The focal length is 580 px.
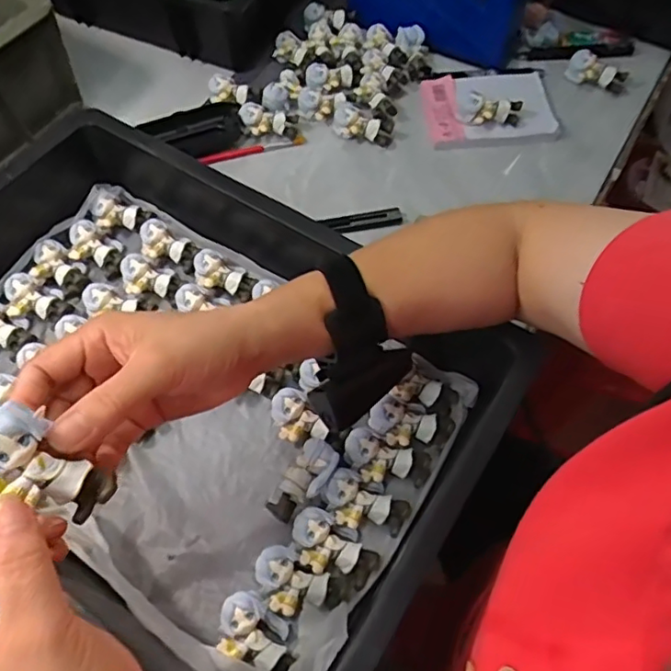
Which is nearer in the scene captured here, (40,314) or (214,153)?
(40,314)

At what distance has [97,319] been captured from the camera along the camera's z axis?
11.29 inches

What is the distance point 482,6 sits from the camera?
0.504 metres

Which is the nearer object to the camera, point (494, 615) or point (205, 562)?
point (494, 615)

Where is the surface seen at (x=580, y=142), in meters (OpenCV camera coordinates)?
(0.224, -0.177, 0.528)

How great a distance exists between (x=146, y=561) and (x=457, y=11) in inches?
20.36

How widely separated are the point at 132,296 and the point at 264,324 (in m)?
0.216

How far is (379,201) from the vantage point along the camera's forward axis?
20.81 inches

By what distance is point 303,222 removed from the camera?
0.434 m

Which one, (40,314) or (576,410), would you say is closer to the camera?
(576,410)

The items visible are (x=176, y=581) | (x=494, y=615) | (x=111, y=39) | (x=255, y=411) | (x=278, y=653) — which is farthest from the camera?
(x=111, y=39)

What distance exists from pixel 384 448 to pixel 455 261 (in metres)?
0.147

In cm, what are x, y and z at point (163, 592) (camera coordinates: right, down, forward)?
(-11.5, 17.2, 38.6)

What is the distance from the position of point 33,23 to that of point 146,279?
0.240 metres

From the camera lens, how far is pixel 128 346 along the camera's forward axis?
286 millimetres

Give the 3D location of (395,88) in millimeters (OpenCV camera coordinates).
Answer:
(58, -237, 553)

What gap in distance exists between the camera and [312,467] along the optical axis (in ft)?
1.311

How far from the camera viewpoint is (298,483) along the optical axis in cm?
39.7

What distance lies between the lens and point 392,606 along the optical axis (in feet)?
0.972

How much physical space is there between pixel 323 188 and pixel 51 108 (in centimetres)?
28.7

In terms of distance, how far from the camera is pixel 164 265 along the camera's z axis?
510mm

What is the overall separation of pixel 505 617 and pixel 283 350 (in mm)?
173

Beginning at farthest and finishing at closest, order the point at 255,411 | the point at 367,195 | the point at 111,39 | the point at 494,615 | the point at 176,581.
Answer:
the point at 111,39, the point at 367,195, the point at 255,411, the point at 176,581, the point at 494,615
